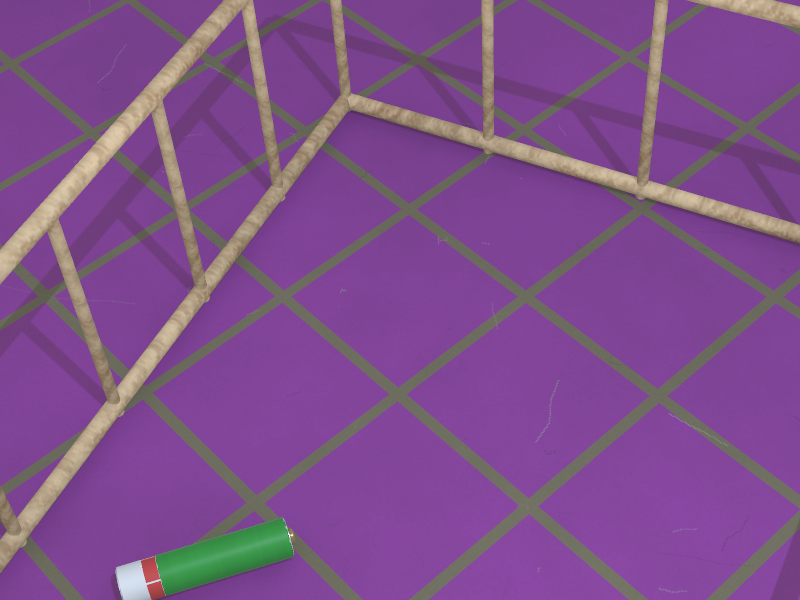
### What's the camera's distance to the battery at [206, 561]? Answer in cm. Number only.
35.2

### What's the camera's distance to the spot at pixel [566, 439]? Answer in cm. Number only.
38.2

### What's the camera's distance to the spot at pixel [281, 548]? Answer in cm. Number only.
35.5

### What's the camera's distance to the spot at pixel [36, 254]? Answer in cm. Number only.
43.8

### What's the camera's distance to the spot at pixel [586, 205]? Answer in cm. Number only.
43.9

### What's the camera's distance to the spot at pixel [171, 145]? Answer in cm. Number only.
37.4

